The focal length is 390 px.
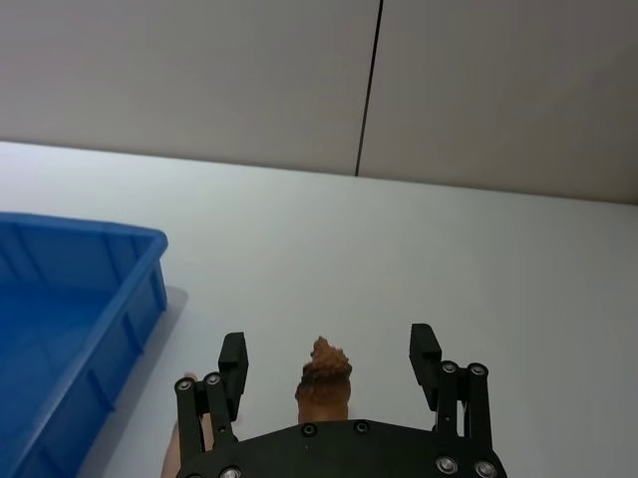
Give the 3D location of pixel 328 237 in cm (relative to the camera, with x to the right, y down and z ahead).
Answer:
(1.3, -0.2, 45.9)

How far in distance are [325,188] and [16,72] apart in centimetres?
43.7

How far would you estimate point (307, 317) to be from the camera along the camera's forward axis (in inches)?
14.28

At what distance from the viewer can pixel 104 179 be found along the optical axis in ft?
1.675

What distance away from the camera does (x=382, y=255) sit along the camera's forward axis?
0.443 meters

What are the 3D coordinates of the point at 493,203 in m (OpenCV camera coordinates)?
(0.247, -0.050, 0.549)

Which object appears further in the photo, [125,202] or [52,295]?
[125,202]

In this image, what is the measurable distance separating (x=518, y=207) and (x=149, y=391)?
1.657ft

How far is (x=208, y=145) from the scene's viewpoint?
0.567 meters

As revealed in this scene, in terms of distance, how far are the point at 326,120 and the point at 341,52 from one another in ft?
0.294

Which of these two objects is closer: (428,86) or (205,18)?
(205,18)

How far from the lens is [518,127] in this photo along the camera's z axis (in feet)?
1.704

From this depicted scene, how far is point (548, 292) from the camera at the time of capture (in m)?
0.416

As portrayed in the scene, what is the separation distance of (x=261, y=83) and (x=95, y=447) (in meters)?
0.431

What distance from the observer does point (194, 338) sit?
33.1 cm

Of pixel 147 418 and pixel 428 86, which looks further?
pixel 428 86

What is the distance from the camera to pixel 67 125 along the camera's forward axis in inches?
21.97
